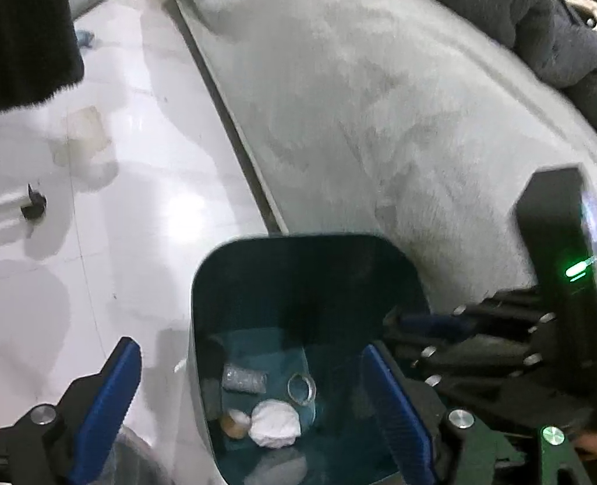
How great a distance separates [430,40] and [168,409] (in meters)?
0.576

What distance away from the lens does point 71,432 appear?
0.205 feet

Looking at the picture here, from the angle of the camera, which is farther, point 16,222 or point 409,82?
point 16,222

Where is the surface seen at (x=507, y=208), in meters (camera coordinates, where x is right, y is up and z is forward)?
(0.170, 0.028, 0.254)

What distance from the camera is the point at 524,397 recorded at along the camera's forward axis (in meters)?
0.120

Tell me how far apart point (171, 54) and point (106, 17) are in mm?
310

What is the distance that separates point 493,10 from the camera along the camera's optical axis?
0.350 m

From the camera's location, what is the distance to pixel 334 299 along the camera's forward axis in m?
0.458

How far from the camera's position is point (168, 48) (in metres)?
0.816

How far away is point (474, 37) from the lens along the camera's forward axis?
0.354 metres

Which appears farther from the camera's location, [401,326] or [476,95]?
[476,95]

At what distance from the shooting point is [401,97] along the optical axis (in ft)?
1.039

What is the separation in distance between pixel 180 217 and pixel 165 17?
0.738m

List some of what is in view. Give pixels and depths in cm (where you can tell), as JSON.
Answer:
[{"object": "dark teal trash bin", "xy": [301, 272], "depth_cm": 38.5}, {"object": "small grey roll", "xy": [243, 381], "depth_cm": 49.0}, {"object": "crumpled white paper ball", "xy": [276, 424], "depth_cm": 46.2}, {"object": "white floor", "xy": [136, 191], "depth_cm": 59.2}, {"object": "thin ring", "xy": [301, 386]}, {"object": "grey bed", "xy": [368, 87], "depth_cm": 34.2}]

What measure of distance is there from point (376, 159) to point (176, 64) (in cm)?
68.9

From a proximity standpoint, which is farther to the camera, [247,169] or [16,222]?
[247,169]

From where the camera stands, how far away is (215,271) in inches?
11.95

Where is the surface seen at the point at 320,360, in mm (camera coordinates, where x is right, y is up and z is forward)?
(36, -181, 533)
